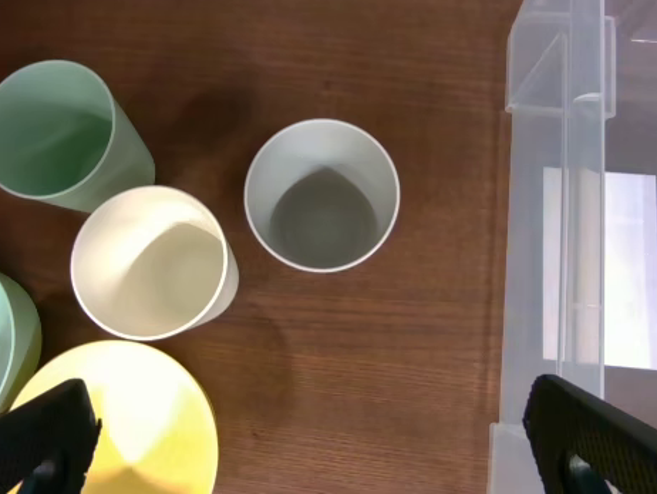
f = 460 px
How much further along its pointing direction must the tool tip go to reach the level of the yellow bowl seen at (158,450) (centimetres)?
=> 12.8 cm
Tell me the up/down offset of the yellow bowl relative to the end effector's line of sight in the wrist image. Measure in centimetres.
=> 17.1 cm down
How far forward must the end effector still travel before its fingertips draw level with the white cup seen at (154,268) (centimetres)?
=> 19.2 cm
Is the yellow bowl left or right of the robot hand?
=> left
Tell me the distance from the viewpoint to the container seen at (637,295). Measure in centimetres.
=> 28.7 cm
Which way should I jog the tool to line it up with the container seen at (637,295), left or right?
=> right
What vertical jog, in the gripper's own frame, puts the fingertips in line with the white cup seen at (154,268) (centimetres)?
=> 7.8 cm down
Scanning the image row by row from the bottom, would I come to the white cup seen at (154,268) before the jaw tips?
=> no
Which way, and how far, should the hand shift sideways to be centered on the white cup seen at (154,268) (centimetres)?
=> 10.5 cm left
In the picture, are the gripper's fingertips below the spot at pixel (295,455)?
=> no
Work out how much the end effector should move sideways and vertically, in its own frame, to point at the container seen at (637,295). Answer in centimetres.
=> 20.2 cm right, 8.6 cm down
